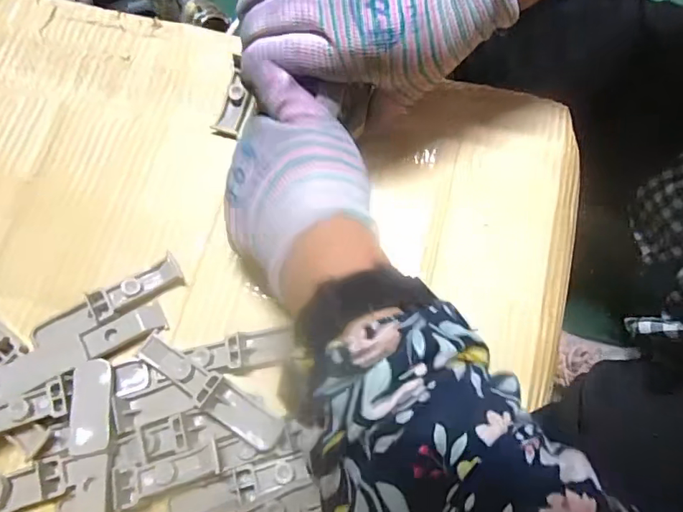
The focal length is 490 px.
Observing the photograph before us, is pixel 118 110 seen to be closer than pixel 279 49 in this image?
No

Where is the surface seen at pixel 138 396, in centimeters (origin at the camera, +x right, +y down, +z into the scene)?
(-12.2, 8.5, 29.8)

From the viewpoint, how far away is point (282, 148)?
250 millimetres

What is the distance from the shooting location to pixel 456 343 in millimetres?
181

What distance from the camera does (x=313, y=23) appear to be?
25.7 centimetres

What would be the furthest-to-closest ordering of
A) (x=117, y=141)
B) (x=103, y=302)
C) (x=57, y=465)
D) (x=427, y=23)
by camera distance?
1. (x=117, y=141)
2. (x=103, y=302)
3. (x=57, y=465)
4. (x=427, y=23)

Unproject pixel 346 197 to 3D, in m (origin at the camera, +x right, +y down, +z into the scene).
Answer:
(0.003, -0.029, 0.241)

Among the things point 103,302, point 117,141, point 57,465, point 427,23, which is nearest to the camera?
point 427,23

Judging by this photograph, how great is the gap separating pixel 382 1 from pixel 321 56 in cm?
4.1

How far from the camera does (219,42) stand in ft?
1.216

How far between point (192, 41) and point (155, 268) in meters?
0.178

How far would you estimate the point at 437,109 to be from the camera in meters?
0.349

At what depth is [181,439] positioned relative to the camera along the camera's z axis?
0.943 ft

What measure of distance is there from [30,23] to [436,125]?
32.0cm

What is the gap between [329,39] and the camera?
10.12 inches

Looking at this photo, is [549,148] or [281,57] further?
[549,148]

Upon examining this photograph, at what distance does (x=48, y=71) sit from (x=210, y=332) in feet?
0.794

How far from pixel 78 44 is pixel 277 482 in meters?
0.348

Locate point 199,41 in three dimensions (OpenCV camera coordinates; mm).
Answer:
(-107, -162, 372)

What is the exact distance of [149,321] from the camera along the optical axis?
31.5 cm

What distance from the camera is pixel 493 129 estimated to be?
348mm

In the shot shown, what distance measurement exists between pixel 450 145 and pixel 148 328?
239mm
